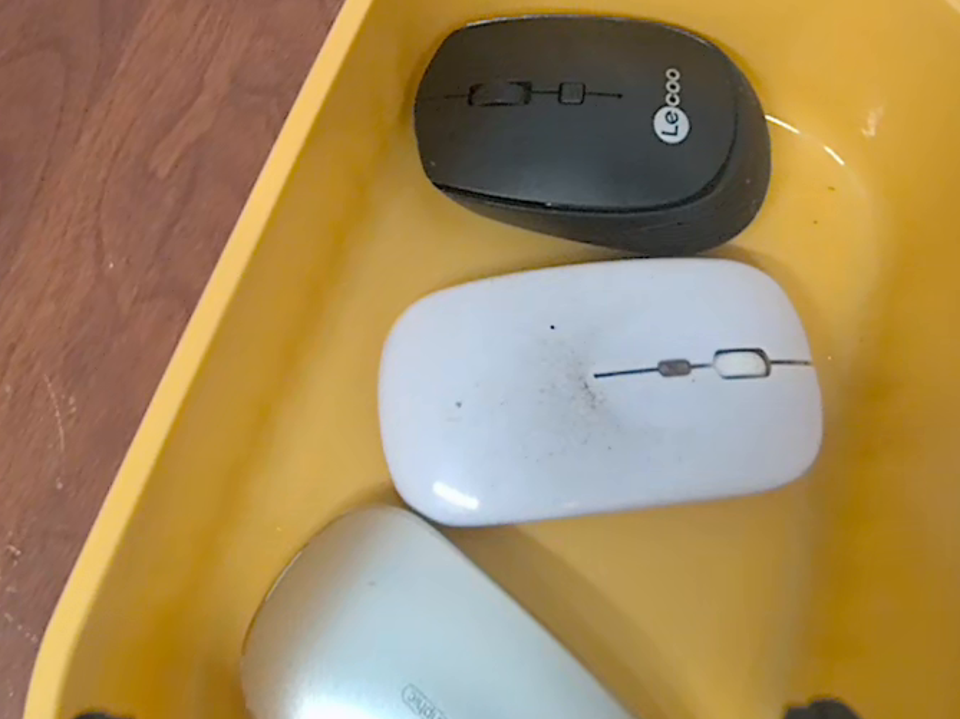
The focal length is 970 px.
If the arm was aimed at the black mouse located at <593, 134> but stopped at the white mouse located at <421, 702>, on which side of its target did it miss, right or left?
Left
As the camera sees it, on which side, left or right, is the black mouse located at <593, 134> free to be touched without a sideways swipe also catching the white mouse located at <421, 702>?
Right
